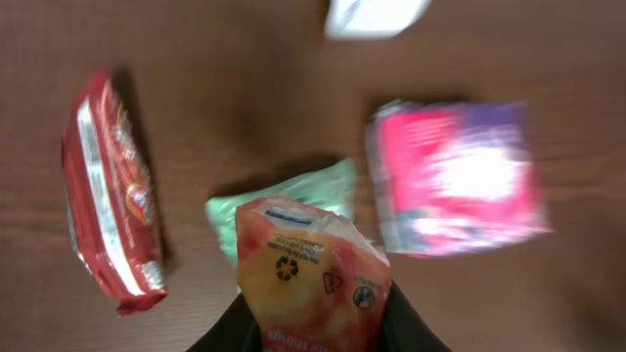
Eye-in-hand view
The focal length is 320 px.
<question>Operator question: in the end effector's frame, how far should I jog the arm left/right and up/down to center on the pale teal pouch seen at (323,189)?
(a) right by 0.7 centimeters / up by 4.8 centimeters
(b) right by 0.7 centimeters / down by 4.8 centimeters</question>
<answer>(b)</answer>
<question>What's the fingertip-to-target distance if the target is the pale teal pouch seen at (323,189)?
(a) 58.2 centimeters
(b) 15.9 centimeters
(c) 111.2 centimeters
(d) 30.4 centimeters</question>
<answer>(b)</answer>
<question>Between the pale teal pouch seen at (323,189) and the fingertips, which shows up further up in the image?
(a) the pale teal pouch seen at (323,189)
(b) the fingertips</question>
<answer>(a)</answer>
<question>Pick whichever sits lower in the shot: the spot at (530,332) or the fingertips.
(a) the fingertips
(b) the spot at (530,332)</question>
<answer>(b)</answer>
